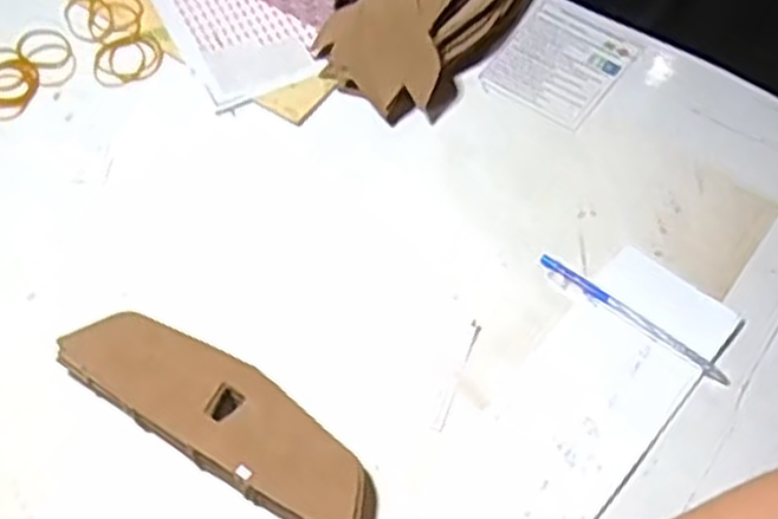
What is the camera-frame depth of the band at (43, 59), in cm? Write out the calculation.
Edge pixels: (30, 29), (67, 83)
Physical size parallel to the image plane ≈ 4.9 cm
Size in the image = sqrt((67 - 30)^2 + (83 - 29)^2) = 65 px
Focal length ≈ 930 px
Depth = focal length * physical size / size in the image = 930 * 4.9 / 65 = 70.1 cm
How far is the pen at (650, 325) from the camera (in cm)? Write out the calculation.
Edge pixels: (540, 263), (742, 328)
Physical size parallel to the image plane ≈ 13.7 cm
Size in the image = sqrt((742 - 540)^2 + (328 - 263)^2) = 212 px
Depth = focal length * physical size / size in the image = 930 * 13.7 / 212 = 60.1 cm
